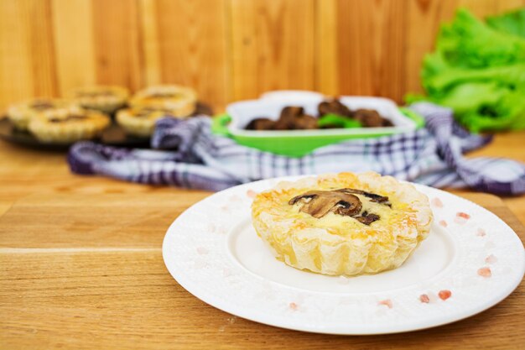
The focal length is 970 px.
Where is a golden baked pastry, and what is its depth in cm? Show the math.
Location: (342, 222)
Opposite edges: (253, 222), (429, 222)
Size in the image = 429 − 253 = 176 px
Physical size ≈ 12.2 cm
Distance = focal length × physical size ÷ size in the image = 970 × 12.2 ÷ 176 = 67.2 cm
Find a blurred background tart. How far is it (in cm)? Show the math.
Location: (68, 125)
Opposite edges: (28, 127), (110, 121)
Size in the image = √((110 − 28)² + (127 − 121)²) = 82 px
Physical size ≈ 8.7 cm
Distance = focal length × physical size ÷ size in the image = 970 × 8.7 ÷ 82 = 102.9 cm
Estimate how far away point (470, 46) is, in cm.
111.2
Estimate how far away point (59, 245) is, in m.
0.73
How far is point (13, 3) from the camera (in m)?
1.22
